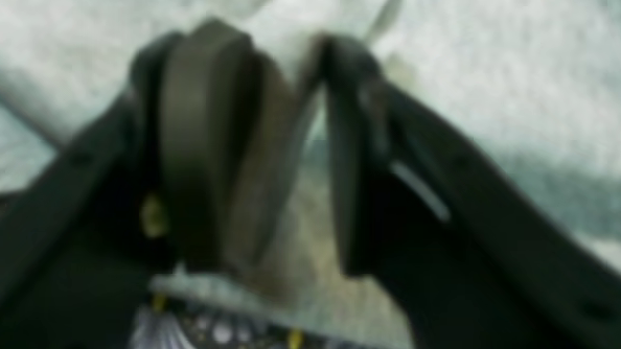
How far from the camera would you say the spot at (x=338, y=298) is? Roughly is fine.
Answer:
14 cm
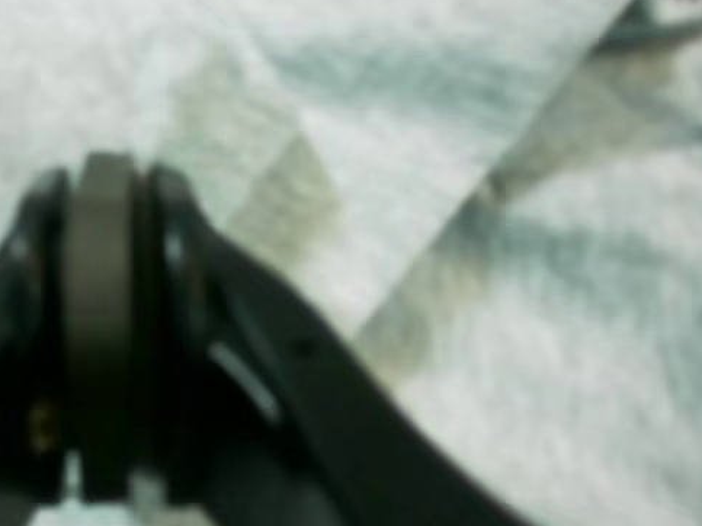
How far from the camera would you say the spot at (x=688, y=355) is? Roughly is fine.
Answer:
16 cm
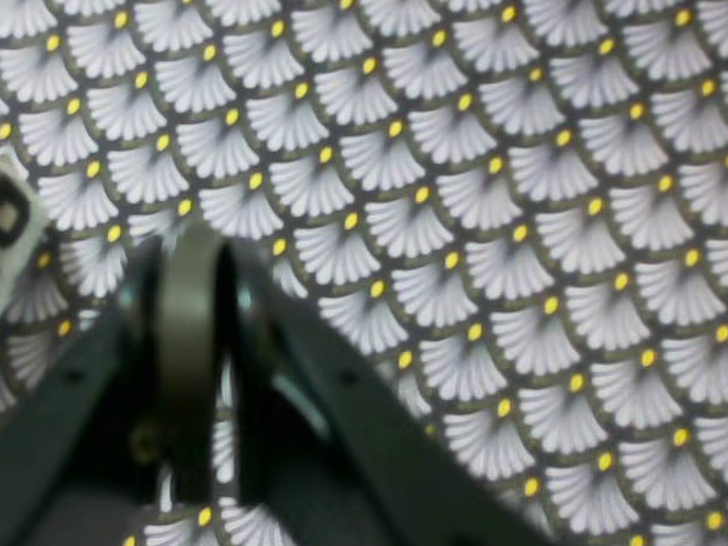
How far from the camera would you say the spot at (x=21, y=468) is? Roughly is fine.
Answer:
6 cm
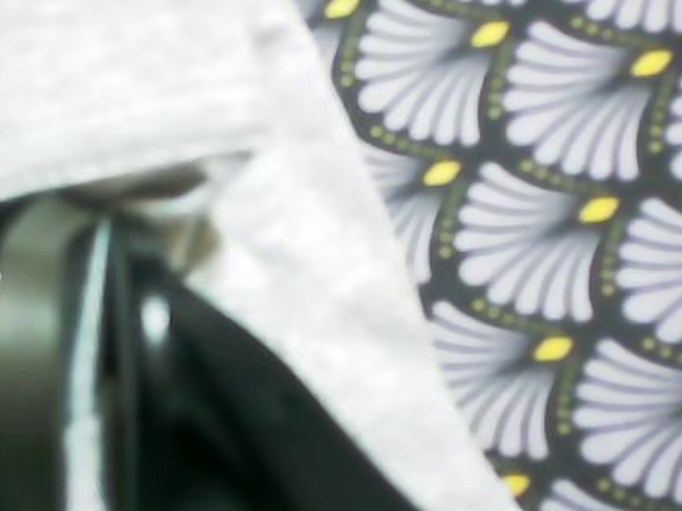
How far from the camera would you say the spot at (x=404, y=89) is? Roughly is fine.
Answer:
17 cm
